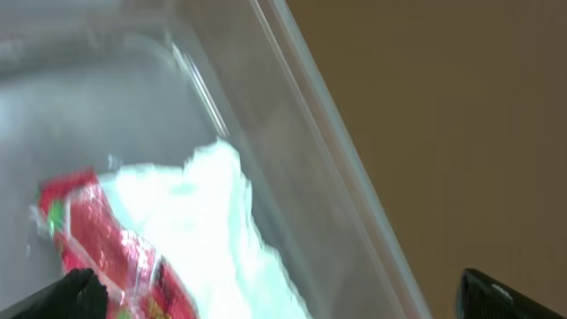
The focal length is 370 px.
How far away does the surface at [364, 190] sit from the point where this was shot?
It's 22.9 cm away.

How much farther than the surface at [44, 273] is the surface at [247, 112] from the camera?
7.5 cm, approximately.

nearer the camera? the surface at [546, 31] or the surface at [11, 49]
The surface at [11, 49] is in front.

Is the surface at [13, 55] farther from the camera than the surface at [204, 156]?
No.

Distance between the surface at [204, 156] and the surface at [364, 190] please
About 11.3 cm apart.

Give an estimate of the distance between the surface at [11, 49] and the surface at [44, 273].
That's roughly 12.6 cm.

